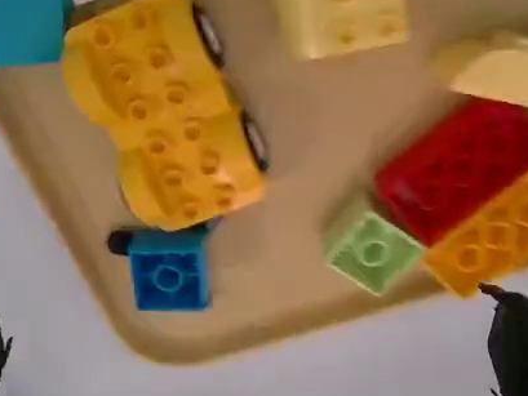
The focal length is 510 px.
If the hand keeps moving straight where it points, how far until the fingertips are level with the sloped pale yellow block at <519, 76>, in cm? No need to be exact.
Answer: 10 centimeters
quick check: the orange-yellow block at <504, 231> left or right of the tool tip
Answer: right
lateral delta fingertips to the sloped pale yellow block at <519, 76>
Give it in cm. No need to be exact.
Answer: right by 10 centimeters
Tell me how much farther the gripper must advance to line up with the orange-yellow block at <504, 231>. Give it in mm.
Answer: 104 millimeters
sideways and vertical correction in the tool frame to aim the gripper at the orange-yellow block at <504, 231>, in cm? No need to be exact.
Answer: right by 11 centimeters / down by 6 centimeters
